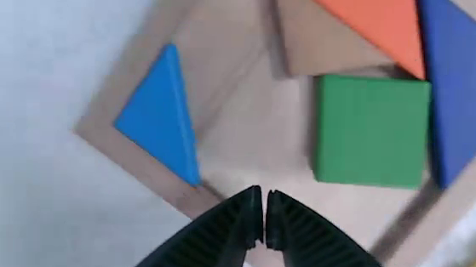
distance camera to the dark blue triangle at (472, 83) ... 12.3 centimeters
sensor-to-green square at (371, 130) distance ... 12.6 centimeters
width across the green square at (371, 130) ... 3.7 centimeters
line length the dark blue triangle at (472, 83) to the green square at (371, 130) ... 3.5 centimeters
